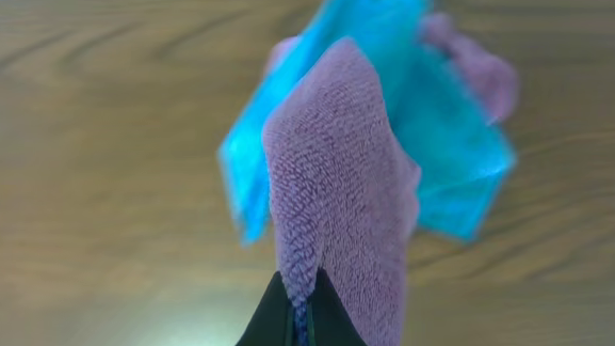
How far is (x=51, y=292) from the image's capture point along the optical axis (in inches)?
12.71

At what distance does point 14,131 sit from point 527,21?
0.54m

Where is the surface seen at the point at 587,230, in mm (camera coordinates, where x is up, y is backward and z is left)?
(-48, -300, -237)

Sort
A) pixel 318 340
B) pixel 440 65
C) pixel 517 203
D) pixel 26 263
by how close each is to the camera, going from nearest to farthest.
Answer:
pixel 318 340, pixel 440 65, pixel 517 203, pixel 26 263

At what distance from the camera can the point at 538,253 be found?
0.30 m

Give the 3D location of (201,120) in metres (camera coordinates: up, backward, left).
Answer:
(0.053, -0.345, 0.107)

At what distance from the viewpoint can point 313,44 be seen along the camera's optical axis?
292 mm

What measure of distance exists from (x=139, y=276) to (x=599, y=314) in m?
0.40

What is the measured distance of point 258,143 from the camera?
296mm

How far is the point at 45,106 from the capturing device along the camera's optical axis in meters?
0.36

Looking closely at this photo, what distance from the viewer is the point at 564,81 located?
32.4 cm

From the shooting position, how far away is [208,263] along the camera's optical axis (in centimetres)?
31.7

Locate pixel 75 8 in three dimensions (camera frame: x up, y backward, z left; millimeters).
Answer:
(190, -383, 268)

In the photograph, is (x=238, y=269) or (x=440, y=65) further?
(x=238, y=269)

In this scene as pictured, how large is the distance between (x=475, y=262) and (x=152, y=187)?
0.30 m

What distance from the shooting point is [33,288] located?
325mm

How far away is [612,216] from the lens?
0.985 feet

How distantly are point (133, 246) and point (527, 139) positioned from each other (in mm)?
379

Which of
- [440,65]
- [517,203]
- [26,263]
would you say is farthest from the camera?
[26,263]

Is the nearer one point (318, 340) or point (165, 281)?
point (318, 340)

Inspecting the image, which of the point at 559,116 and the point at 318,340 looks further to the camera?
the point at 559,116

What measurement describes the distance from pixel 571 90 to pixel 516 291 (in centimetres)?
18.9

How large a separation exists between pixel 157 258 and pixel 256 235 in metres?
0.10
